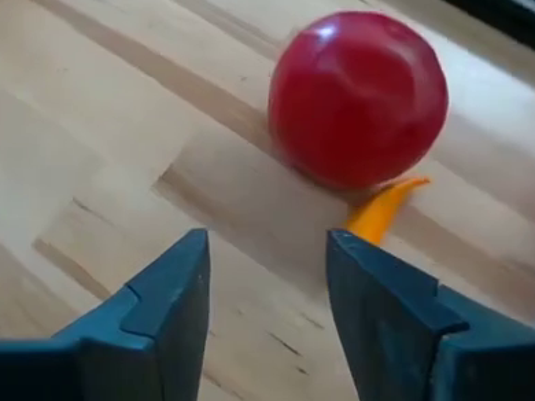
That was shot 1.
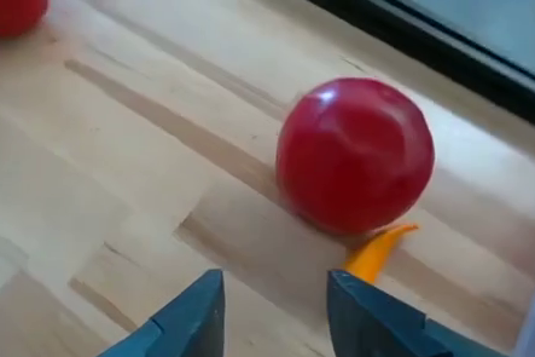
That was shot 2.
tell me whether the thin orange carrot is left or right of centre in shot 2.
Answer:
Right
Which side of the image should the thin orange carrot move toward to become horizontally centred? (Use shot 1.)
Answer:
Left
